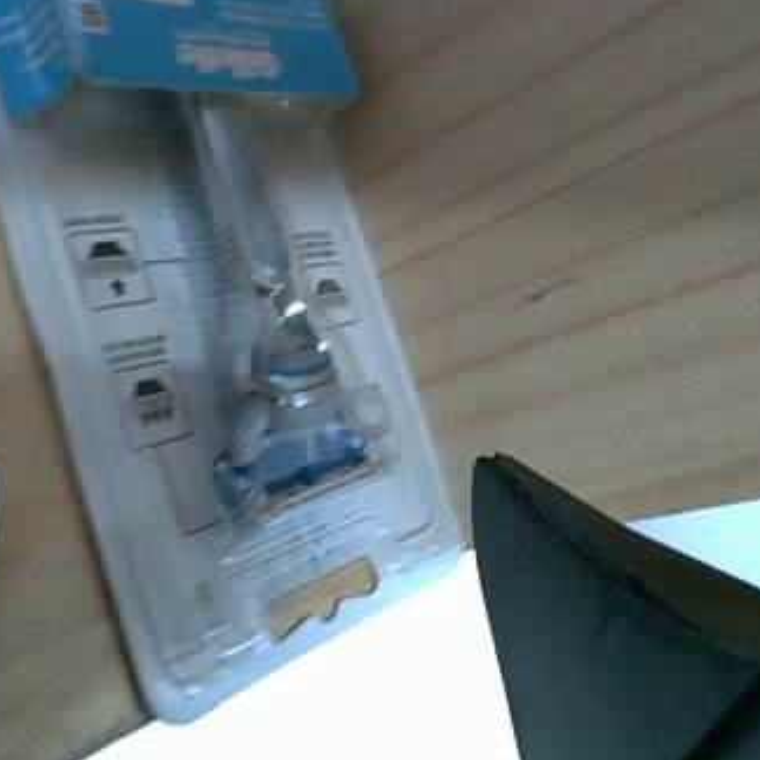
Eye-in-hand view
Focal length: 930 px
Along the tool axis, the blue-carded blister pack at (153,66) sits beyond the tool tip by 8.1 cm.
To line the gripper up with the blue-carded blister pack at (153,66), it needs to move 1.8 cm to the left.
